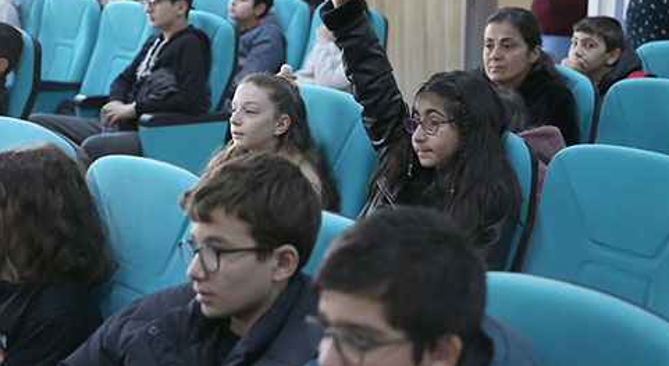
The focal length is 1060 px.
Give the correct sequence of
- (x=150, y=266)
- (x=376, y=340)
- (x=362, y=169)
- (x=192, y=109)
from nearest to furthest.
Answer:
(x=376, y=340)
(x=150, y=266)
(x=362, y=169)
(x=192, y=109)

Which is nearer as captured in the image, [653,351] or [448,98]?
[653,351]

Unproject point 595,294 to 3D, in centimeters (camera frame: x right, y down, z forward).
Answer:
(34, 15, 137)

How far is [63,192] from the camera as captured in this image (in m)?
2.06

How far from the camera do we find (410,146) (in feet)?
8.72

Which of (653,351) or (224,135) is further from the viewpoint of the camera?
(224,135)

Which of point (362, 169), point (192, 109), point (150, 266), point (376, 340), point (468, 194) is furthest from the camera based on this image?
point (192, 109)

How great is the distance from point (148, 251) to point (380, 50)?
3.56 feet

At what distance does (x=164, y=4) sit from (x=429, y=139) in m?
2.29

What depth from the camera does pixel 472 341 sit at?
1.25 metres

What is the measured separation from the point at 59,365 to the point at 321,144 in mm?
1380

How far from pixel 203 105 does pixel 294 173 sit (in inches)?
109

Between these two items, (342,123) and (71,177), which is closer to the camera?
(71,177)

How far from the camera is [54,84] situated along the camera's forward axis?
16.8ft

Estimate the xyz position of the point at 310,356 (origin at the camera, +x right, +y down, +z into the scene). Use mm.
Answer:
(-34, 253, 1542)

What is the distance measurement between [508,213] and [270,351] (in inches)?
38.5

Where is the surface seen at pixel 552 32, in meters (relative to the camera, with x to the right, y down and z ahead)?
(1.19, -0.82, 5.71)

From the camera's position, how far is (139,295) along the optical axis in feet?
6.67

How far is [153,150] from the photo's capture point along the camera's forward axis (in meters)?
4.17

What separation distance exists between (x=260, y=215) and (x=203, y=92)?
286 centimetres

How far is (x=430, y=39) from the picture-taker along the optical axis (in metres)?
6.16

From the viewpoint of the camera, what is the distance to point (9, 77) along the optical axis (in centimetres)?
418

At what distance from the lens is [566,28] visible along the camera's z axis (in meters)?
5.71
